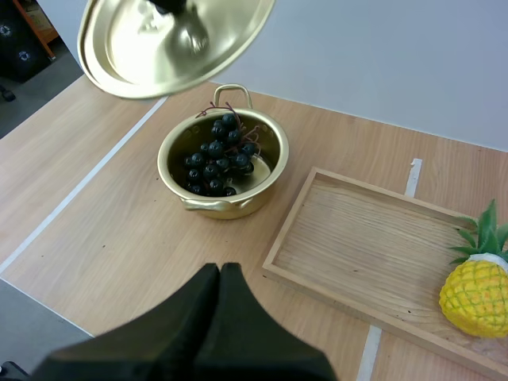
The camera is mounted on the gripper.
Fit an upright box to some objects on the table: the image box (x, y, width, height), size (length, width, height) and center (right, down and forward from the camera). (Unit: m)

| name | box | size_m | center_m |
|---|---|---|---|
| gold pot | [158, 84, 131, 135] | [0.164, 0.157, 0.091] | [-0.037, -0.034, 0.406] |

